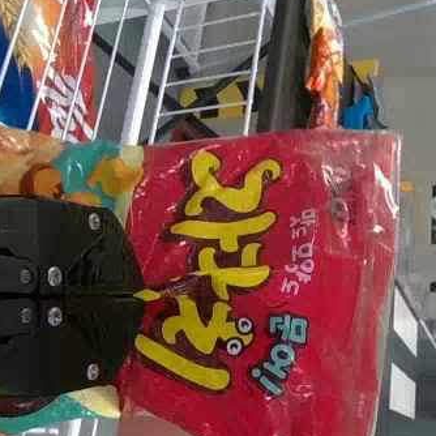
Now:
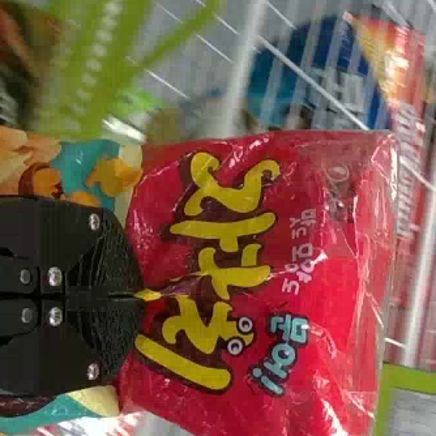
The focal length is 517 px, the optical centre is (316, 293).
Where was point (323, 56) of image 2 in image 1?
out of view
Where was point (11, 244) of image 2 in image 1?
on the gripper
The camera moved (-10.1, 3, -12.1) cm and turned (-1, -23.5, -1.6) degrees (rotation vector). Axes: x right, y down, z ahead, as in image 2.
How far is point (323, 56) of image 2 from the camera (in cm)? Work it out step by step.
Match in image 1: out of view, so can't triangulate
Depth by eye: about 47.1 cm
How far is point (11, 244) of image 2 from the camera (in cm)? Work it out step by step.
Match in image 1: it moves with the camera, so can't triangulate
Depth by eye: about 11.3 cm
